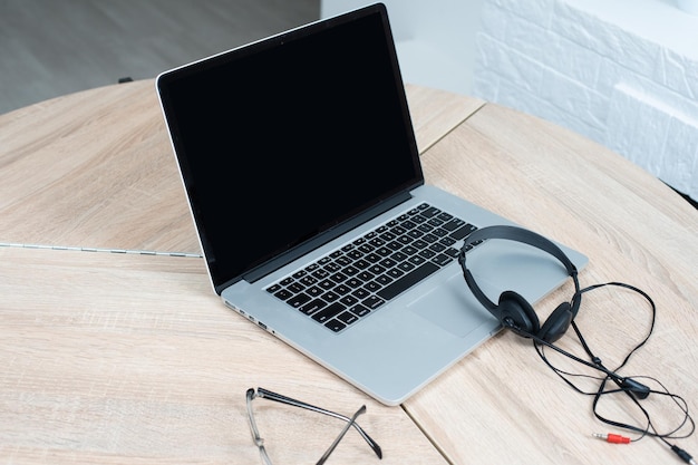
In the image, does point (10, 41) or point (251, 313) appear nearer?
point (251, 313)

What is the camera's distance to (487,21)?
88.0 inches

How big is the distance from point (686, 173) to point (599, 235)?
82 centimetres

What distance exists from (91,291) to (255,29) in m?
2.69

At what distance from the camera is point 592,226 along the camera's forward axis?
1.13 m

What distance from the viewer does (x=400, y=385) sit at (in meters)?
0.83

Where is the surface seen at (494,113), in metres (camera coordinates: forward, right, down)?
(1.41, 0.25, -0.21)

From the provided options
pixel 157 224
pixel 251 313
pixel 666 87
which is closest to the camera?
pixel 251 313

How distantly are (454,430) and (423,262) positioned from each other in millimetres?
280

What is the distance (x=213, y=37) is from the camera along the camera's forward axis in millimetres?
3445

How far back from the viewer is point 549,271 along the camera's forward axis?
3.33ft

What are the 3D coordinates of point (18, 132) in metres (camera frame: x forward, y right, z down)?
(1.31, -0.54, -0.16)

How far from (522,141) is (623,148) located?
724mm

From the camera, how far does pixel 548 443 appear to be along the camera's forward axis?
0.79 meters

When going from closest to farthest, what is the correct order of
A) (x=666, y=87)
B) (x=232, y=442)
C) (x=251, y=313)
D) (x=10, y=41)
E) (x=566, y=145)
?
(x=232, y=442)
(x=251, y=313)
(x=566, y=145)
(x=666, y=87)
(x=10, y=41)

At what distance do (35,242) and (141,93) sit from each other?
45cm

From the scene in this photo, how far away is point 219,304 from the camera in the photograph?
38.3 inches

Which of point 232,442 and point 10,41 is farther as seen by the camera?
point 10,41

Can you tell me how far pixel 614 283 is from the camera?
1.01 metres

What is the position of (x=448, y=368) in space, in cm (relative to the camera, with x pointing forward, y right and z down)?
(87, 11, 15)

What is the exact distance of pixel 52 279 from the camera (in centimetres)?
100

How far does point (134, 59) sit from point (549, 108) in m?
1.84
